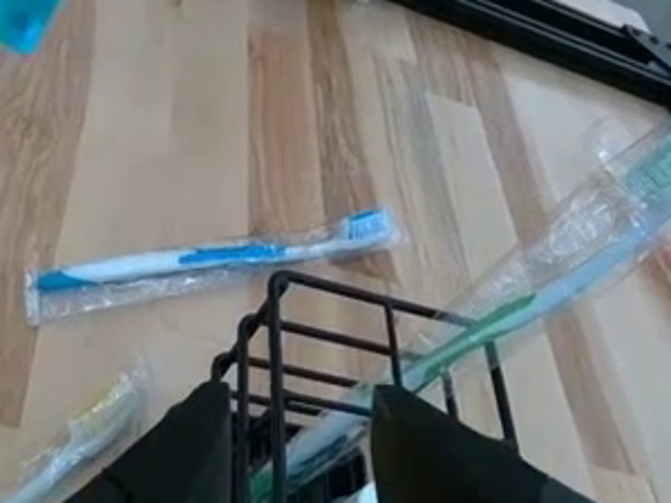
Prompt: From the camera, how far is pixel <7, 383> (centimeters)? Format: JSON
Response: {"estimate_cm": 24.7}

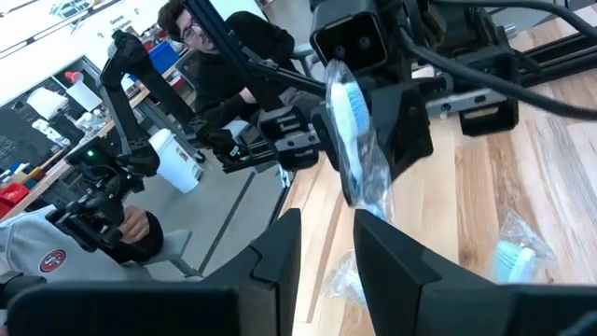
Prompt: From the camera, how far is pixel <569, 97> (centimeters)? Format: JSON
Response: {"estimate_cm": 40.8}

